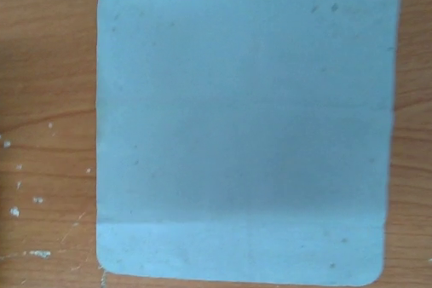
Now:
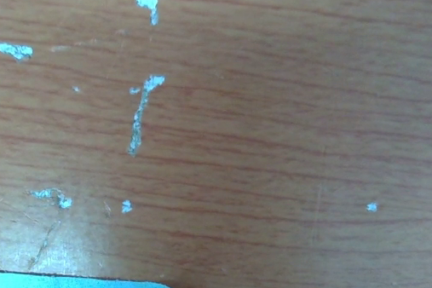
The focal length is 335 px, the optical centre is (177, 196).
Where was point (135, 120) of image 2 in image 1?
[102, 281]
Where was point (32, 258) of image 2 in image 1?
out of view
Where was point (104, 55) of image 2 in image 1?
[84, 252]
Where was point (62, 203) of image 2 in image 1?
out of view
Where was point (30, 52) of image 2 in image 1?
[49, 254]
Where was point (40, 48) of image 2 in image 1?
[54, 252]
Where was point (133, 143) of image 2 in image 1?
out of view
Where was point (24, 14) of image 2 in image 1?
[46, 237]
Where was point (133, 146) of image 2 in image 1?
out of view
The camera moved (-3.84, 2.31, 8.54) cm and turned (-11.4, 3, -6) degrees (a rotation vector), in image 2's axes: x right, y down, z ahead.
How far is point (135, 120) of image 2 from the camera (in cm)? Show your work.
Same point in image 1: (102, 281)
Lens distortion: small
Without the rotation = (102, 281) rotated by (11.4, -3, 6) degrees = (81, 204)
Disparity in y = 204 - 120 = 84 px
Pixels from centre = 204 - 196 = 8 px
Depth = (focal length * move down - pixels from centre * move ahead) / disparity = (335 * 2.31 - 8 * 8.54) / 84 = (773.85 - 68.32) / 84 = 705.53 / 84 = 8.4 cm
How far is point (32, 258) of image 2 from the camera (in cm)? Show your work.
Same point in image 1: out of view, so can't triangulate
Depth ~ 9.3 cm
